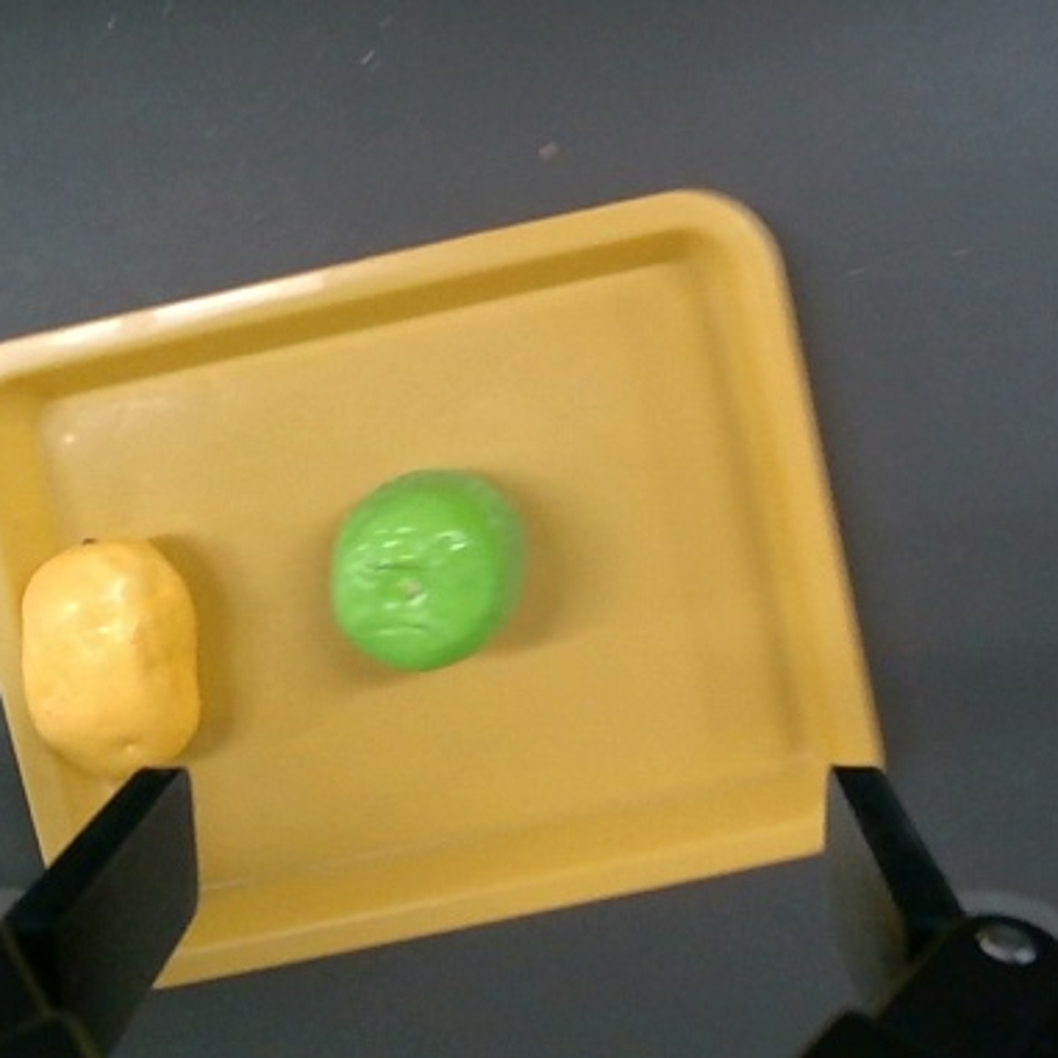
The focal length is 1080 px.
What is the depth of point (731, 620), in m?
0.441
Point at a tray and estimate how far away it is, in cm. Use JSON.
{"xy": [598, 359], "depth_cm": 43.5}
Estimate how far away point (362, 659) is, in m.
0.443
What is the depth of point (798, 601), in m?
0.426
